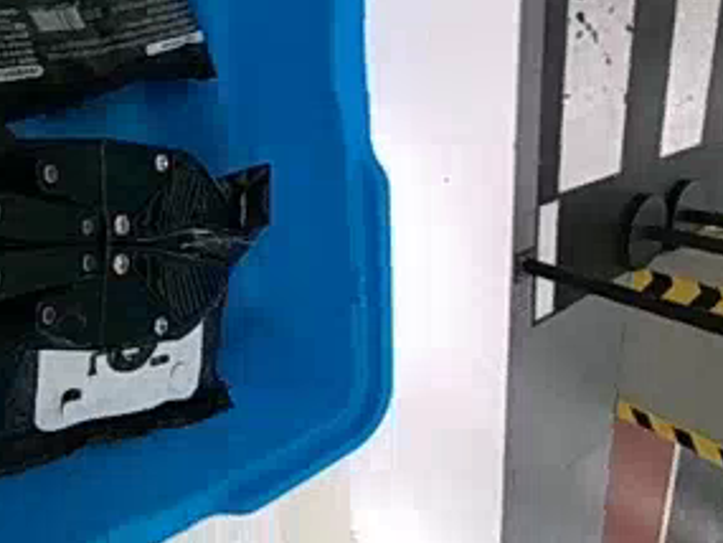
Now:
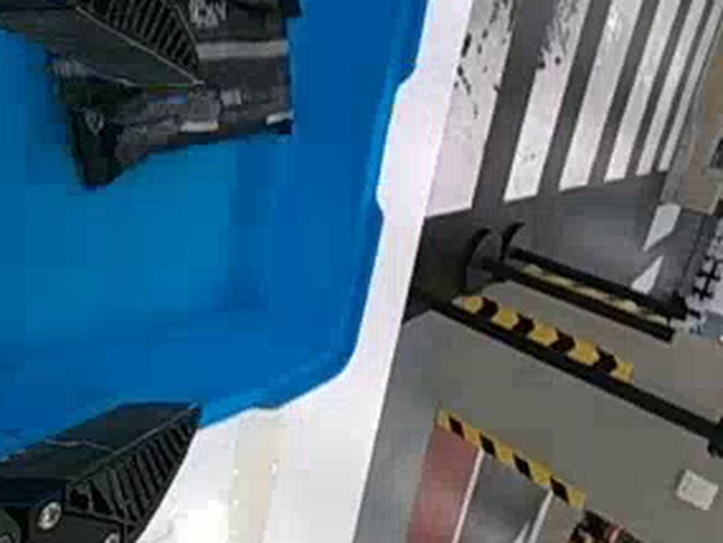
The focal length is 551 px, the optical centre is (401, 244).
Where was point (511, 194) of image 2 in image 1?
[668, 148]
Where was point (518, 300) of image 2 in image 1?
[699, 269]
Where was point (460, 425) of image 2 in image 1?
[647, 417]
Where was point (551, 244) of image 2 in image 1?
out of view
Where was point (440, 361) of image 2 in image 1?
[611, 348]
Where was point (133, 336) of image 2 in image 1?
hidden
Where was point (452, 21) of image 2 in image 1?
out of view
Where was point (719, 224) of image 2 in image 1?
out of view
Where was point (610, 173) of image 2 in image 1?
out of view
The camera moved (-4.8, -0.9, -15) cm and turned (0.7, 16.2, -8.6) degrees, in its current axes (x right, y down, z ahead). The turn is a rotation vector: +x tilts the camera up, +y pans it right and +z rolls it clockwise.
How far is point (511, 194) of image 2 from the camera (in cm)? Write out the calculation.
In image 1: (668, 148)
Lens distortion: small
Without the rotation = (668, 148) rotated by (-0.7, -16.2, 8.6) degrees = (504, 189)
Disparity in x = 504 - 511 = -7 px, too small to triangulate
Depth by eye: about 266.6 cm
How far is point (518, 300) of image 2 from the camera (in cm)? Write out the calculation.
In image 1: (699, 269)
Lens distortion: small
Without the rotation = (699, 269) rotated by (-0.7, -16.2, 8.6) degrees = (514, 302)
Disparity in x = 514 - 518 = -4 px, too small to triangulate
Depth by eye: about 266.3 cm
